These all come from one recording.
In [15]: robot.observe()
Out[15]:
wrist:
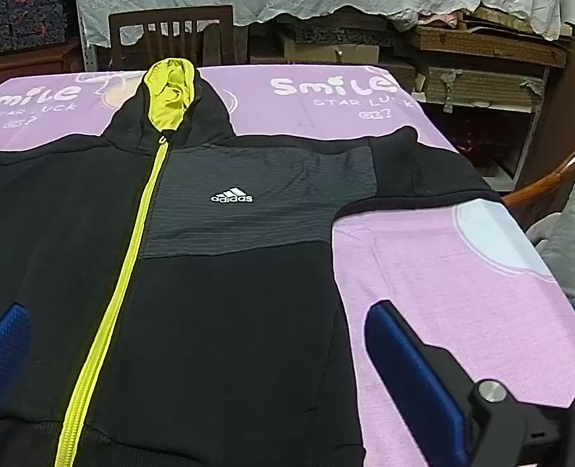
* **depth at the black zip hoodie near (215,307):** 31.0 cm.
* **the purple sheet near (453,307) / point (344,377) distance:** 12.5 cm.
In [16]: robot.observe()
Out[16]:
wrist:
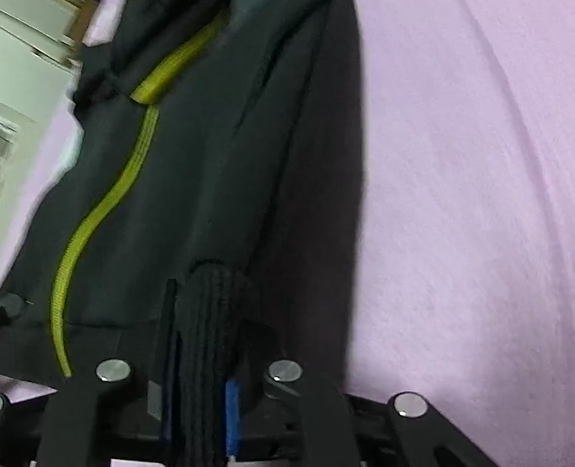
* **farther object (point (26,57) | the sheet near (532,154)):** Point (26,57).
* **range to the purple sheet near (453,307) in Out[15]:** 33.2 cm.
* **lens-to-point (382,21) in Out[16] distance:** 15.9 cm.
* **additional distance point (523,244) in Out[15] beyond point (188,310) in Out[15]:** 9.2 cm.
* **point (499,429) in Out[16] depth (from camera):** 8.3 cm.
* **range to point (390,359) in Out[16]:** 10.9 cm.
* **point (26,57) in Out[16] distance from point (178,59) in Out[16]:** 146.2 cm.
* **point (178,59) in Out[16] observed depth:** 26.0 cm.
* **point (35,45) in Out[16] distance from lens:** 125.6 cm.
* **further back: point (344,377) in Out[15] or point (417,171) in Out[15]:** Point (417,171) in Out[15].
